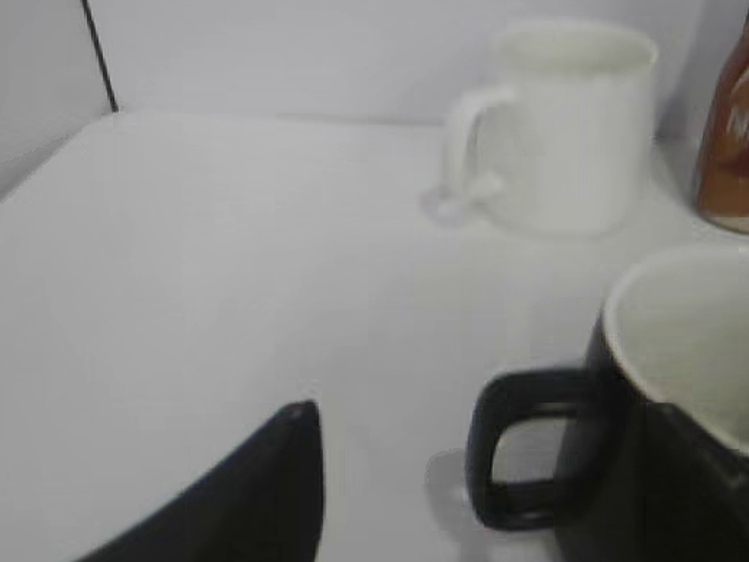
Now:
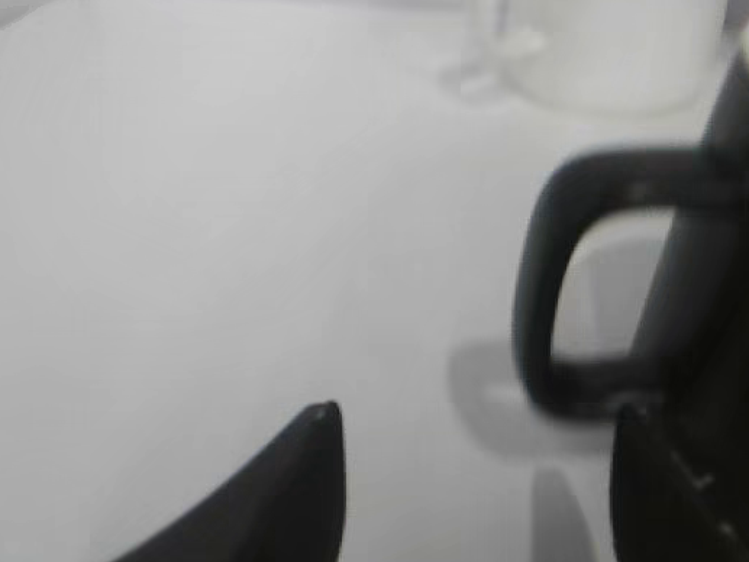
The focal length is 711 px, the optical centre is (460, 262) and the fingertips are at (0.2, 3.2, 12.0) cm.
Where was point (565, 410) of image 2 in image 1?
[500, 524]
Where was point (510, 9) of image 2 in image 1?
[479, 154]
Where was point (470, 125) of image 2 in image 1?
[446, 248]
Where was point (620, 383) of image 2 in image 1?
[539, 505]
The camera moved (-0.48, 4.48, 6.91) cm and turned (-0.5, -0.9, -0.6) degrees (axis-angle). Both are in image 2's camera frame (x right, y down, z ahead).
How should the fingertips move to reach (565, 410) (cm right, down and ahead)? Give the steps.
Match in image 1: (500, 524)
Lens distortion: small
With the camera's turn undone = (500, 524) rotated by (0.5, 0.9, 0.6) degrees = (508, 518)
Disparity in y = 518 - 410 = 108 px
Pixels from centre = 518 - 262 = 256 px
Depth = (focal length * move down - pixels from centre * move ahead) / disparity = (711 * 4.48 - 256 * 6.91) / 108 = (3185.28 - 1768.96) / 108 = 1416.32 / 108 = 13.1 cm
Right of the camera = (x - centre x) * depth / focal length = (565 - 460) * 13.1 / 711 = 1.9 cm
Down from the camera = (y - centre y) * depth / focal length = (410 - 262) * 13.1 / 711 = 2.7 cm
From the fingertips = (right, down, depth) - fingertips = (1.9, 2.7, 13.1) - (0.2, 3.2, 12.0) = (1.7, -0.5, 1.1) cm
If I closed now, would that point be between the fingertips? maybe
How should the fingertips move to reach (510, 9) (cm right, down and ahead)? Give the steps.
Match in image 1: (479, 154)
Lens distortion: small
With the camera's turn undone = (479, 154) rotated by (0.5, 0.9, 0.6) degrees = (491, 148)
Disparity in y = 148 - 9 = 139 px
Pixels from centre = 148 - 262 = -114 px
Depth = (focal length * move down - pixels from centre * move ahead) / disparity = (711 * 4.48 - (-114) * 6.91) / 139 = (3185.28 - (-787.74)) / 139 = 3973.02 / 139 = 28.6 cm
Right of the camera = (x - centre x) * depth / focal length = (510 - 460) * 28.6 / 711 = 2.0 cm
Down from the camera = (y - centre y) * depth / focal length = (9 - 262) * 28.6 / 711 = -10.2 cm
From the fingertips = (right, down, depth) - fingertips = (2.0, -10.2, 28.6) - (0.2, 3.2, 12.0) = (1.8, -13.4, 16.6) cm
If I closed now, would that point be between the fingertips? no
